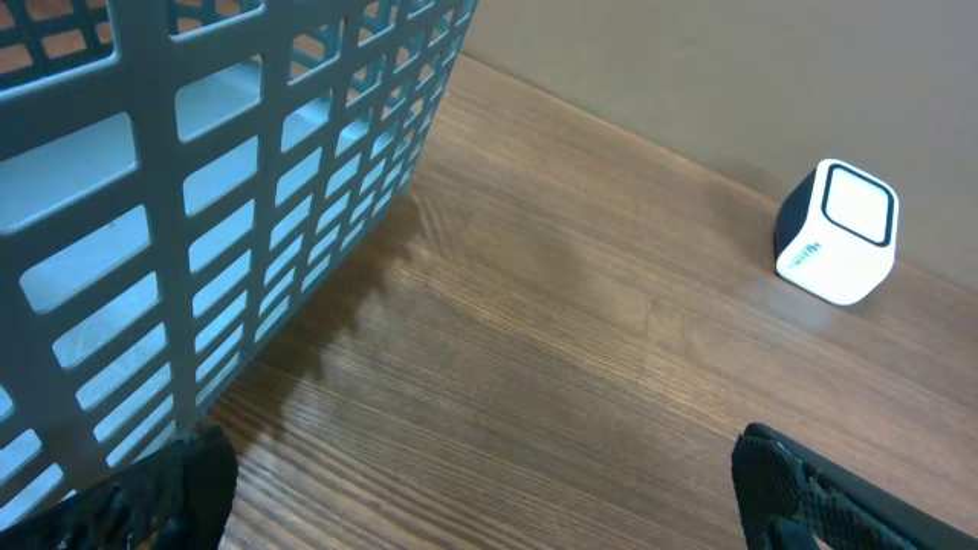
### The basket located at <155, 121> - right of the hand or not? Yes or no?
No

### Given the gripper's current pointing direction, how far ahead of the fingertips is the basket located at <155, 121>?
2.6 cm

